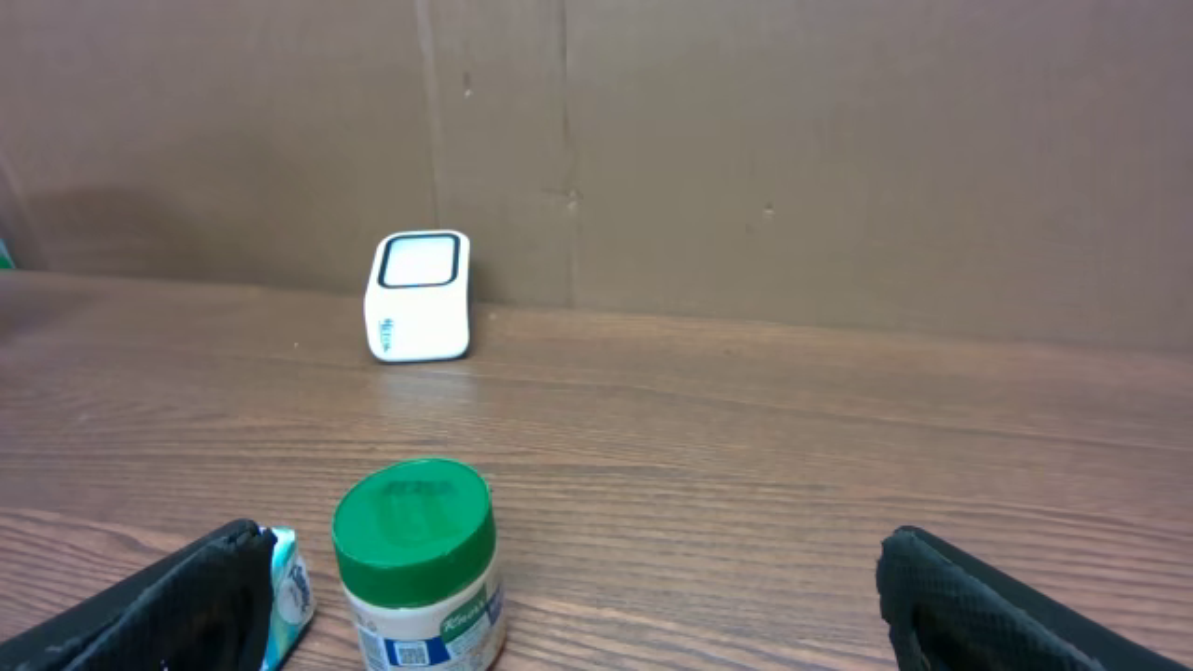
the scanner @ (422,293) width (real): 4 inches
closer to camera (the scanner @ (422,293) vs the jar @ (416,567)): the jar
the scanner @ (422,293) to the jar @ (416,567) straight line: 14 inches
